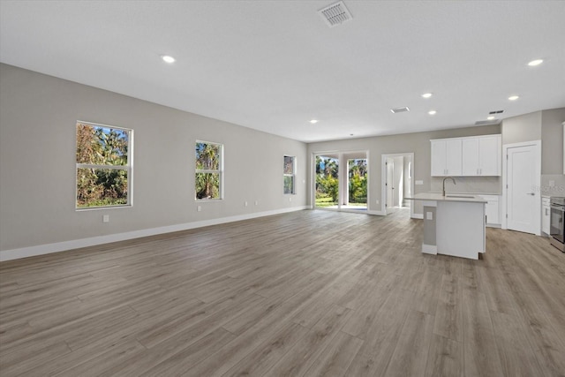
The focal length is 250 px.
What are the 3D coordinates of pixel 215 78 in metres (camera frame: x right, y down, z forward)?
(-1.06, -1.76, 3.98)

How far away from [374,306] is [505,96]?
4.93 m

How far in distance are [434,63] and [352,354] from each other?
12.0 feet

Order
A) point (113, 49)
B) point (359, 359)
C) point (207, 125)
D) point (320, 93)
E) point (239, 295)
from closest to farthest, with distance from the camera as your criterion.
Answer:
point (359, 359) < point (239, 295) < point (113, 49) < point (320, 93) < point (207, 125)

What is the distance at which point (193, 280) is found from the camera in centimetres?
290

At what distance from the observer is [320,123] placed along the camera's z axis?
6.89 m

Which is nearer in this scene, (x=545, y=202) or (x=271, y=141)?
(x=545, y=202)

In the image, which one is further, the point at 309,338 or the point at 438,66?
the point at 438,66

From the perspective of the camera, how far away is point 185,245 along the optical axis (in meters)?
4.49

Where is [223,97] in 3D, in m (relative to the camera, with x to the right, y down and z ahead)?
(-1.15, -1.78, 4.88)

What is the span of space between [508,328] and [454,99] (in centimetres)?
430

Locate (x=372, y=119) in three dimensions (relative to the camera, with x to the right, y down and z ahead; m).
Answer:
(2.31, -1.78, 6.44)

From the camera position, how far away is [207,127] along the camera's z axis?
21.1 feet

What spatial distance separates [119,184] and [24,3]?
10.3 ft

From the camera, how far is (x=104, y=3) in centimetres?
233

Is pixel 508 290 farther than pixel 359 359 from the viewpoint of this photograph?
Yes

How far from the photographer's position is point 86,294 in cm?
254

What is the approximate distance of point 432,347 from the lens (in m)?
1.72

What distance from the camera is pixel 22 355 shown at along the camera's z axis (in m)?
1.64

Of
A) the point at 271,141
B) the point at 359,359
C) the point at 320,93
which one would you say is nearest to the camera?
the point at 359,359

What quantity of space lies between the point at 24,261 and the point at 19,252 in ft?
0.96

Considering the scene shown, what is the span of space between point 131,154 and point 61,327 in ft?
12.2

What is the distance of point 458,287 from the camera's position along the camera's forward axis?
2.72 metres
